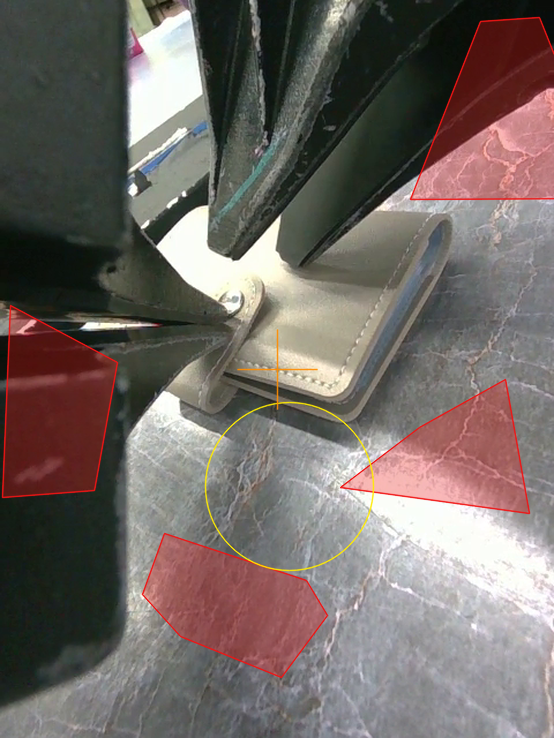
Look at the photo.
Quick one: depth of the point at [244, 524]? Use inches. The range from the camera to the point at [244, 524] is 4.9 inches.
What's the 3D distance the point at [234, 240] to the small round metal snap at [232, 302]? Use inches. Measured in 3D, the distance from the point at [234, 240] to the small round metal snap at [232, 302] is 1.0 inches.
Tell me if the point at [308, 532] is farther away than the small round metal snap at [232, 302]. Nope.
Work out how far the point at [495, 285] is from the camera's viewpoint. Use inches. Looking through the camera, the point at [495, 285] is about 5.7 inches away.
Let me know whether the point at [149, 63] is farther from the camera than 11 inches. Yep.
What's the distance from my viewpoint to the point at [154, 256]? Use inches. From the viewpoint of this photo, the point at [154, 256] is 3.5 inches away.
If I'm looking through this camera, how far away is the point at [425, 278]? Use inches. The photo places the point at [425, 278] at a depth of 5.8 inches.
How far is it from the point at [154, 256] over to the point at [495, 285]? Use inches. Going straight from the point at [154, 256] to the point at [495, 285] covers 4.1 inches.
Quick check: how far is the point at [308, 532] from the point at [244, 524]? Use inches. Going straight from the point at [308, 532] to the point at [244, 524] covers 0.7 inches.
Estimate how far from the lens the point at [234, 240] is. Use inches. The point at [234, 240] has a depth from the camera of 5.1 inches.
